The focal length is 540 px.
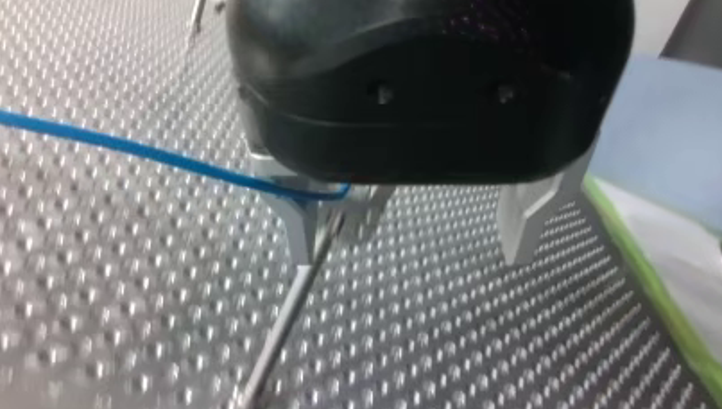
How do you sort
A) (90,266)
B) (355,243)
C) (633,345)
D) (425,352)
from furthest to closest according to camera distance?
1. (633,345)
2. (355,243)
3. (425,352)
4. (90,266)

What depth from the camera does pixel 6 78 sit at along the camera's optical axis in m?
0.395

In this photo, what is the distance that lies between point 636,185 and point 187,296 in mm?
893

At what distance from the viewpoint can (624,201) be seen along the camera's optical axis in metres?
0.831

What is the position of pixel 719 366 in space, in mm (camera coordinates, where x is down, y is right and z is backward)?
(150, 331, -498)

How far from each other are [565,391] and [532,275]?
0.455ft

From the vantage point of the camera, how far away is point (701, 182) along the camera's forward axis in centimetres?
102.3

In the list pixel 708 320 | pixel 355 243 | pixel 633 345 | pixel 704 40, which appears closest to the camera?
pixel 355 243

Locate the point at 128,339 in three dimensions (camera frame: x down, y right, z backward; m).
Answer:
(0.065, -0.111, -0.260)

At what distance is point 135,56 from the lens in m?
0.512

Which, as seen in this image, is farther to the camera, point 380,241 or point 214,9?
point 214,9

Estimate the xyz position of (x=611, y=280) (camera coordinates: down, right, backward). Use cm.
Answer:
(7.8, 25.6, -55.4)

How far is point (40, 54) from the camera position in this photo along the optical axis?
0.441m

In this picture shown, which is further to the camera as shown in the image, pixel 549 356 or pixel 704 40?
pixel 704 40

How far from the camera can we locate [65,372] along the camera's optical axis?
23.4cm

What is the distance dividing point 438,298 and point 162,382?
8.19 inches

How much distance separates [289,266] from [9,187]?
0.165 m

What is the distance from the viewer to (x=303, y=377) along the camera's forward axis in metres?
0.286

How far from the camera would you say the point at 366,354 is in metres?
0.319

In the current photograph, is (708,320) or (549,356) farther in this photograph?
(708,320)

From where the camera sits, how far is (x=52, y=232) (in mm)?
295

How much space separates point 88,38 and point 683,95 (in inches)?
47.79
